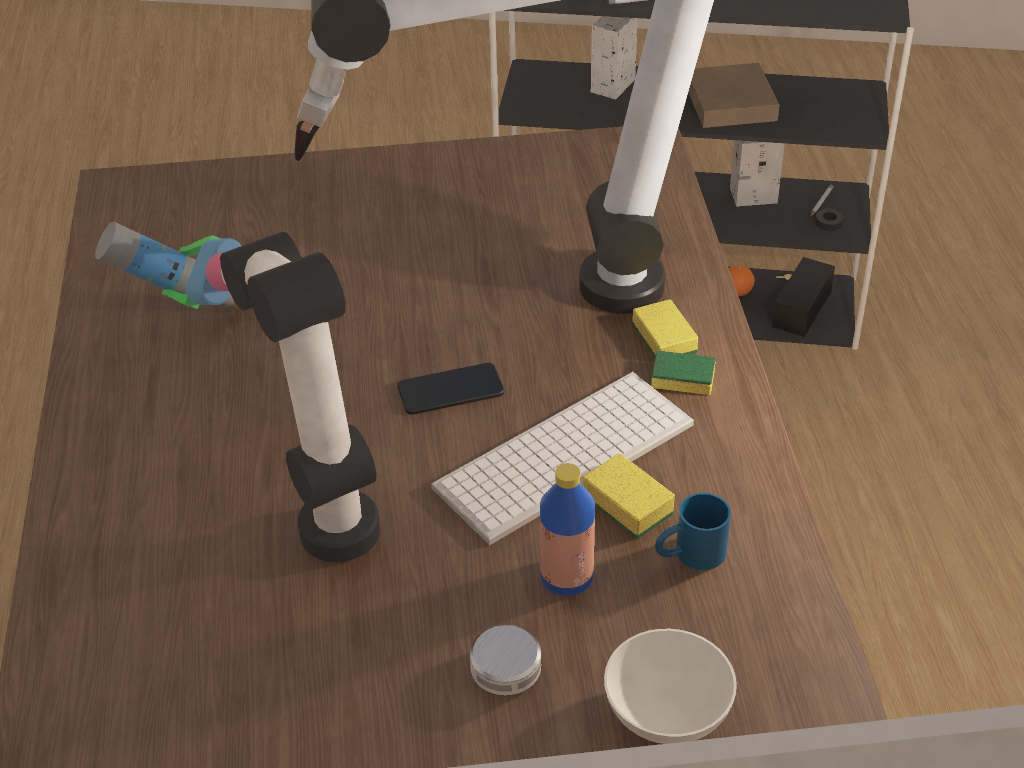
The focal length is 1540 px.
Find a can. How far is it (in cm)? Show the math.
Position in the image: (505, 660)
Edge pixels: (470, 660), (540, 660)
Span in pixels = 540 - 470 = 70 px
Actual span ≈ 8.3 cm
Depth = focal length × actual span / span in pixels = 1540 × 8.3 / 70 = 182.6 cm
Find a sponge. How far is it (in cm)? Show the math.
Position in the image: (683, 372)
Edge pixels: (653, 368), (713, 376)
Span in pixels = √((713 - 653)² + (376 - 368)²) = 61 px
Actual span ≈ 8.5 cm
Depth = focal length × actual span / span in pixels = 1540 × 8.5 / 61 = 214.6 cm
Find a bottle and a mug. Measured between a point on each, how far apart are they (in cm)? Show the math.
Bottle: at (147, 259), depth ≈ 225.0 cm
Mug: at (699, 532), depth ≈ 192.5 cm
Offset in the image plane ≈ 84.8 cm
Depth offset = 225.0 - 192.5 = 32.5 cm
Distance = √(offset in the image plane² + depth offset²) = √(84.8² + 32.5²) = 90.8 cm
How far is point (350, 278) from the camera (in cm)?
242.6
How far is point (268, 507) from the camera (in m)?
2.067
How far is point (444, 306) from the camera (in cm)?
237.1
